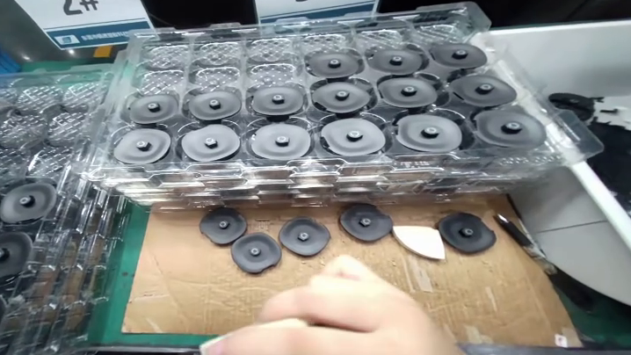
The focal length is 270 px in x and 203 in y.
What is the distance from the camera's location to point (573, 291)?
1.263ft

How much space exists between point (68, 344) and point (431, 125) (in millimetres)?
480

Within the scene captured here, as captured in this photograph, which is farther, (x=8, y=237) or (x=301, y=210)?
(x=301, y=210)

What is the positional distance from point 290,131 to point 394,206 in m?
0.22

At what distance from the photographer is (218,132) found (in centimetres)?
28.3

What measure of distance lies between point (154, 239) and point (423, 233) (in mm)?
359

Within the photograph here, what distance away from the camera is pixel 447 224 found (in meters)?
0.40

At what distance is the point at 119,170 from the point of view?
0.28 meters

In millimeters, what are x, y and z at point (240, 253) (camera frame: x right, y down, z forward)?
(-97, 131, 335)

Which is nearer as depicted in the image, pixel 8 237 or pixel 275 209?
pixel 8 237

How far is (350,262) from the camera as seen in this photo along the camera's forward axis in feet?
0.55

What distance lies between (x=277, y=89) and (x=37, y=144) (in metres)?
0.33

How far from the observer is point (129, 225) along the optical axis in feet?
1.13

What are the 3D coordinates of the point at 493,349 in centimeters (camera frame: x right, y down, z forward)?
(18.5, 24.8, 34.8)

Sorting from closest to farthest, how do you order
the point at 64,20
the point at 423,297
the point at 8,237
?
1. the point at 8,237
2. the point at 423,297
3. the point at 64,20

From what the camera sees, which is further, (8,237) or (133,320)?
(133,320)

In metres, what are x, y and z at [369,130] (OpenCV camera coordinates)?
(0.051, -0.063, 0.301)

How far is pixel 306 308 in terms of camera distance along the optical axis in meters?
0.12

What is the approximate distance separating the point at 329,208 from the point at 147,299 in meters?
0.28

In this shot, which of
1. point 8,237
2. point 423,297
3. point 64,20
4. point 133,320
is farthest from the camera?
point 64,20

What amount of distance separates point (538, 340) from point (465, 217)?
179 mm

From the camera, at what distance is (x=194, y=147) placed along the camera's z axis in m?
0.27

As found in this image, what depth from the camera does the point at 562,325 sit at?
36.8 centimetres
